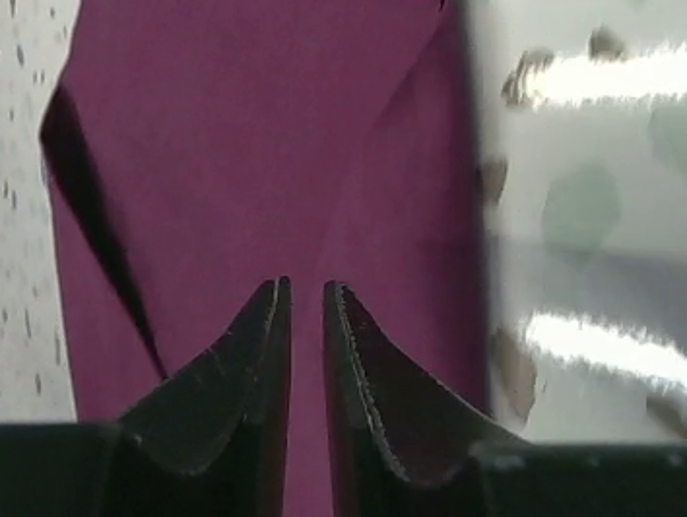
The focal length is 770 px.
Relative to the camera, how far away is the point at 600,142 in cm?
13.8

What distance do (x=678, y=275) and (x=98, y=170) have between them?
0.924 feet

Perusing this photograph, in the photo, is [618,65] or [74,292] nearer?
[618,65]

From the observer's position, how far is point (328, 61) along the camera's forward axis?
19.3cm

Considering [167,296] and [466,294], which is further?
[167,296]

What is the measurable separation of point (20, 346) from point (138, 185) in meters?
0.325

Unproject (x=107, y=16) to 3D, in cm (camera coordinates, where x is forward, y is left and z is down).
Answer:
(31.1, 10.0, -10.2)

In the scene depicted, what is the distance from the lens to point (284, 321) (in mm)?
129

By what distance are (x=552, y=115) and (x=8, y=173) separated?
463 mm

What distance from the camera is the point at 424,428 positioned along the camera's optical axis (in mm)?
78

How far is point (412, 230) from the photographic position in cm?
17.1

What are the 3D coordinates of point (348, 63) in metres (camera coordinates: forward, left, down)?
(0.186, -0.001, -0.048)

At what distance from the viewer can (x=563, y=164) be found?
0.478ft

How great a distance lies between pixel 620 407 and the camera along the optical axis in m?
0.147

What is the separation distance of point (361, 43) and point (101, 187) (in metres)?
0.207

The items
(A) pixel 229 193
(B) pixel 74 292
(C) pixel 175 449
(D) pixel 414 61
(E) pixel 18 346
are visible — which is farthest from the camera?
(E) pixel 18 346

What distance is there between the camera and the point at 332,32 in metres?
0.190

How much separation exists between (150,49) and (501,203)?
176 mm

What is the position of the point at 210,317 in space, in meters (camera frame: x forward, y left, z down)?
(0.282, 0.049, 0.022)

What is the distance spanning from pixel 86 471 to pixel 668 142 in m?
0.116

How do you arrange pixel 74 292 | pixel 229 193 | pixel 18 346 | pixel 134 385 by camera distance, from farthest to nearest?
pixel 18 346
pixel 74 292
pixel 134 385
pixel 229 193

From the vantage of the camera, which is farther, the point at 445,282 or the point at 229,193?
the point at 229,193

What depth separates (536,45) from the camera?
5.71 inches
